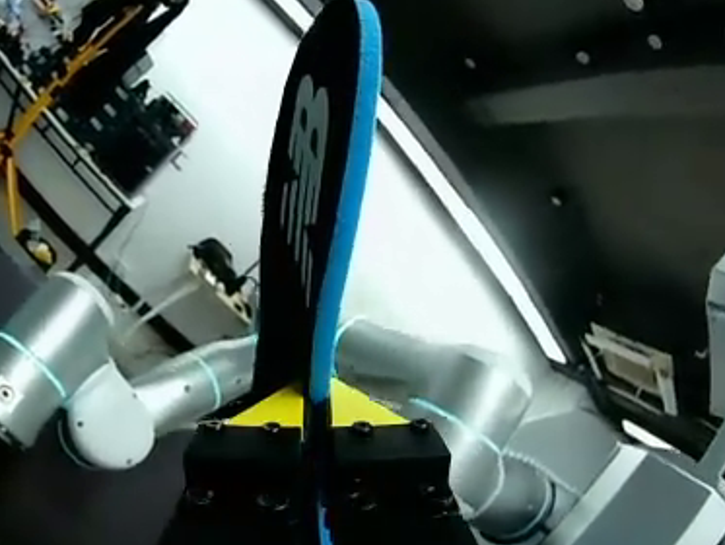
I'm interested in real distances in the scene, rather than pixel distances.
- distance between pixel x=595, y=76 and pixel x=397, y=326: 2.6 metres
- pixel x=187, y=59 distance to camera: 2.5 metres
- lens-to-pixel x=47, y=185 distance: 2.4 metres
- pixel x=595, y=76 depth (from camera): 1.8 metres
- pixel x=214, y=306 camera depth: 3.0 metres
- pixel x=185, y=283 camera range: 3.0 metres
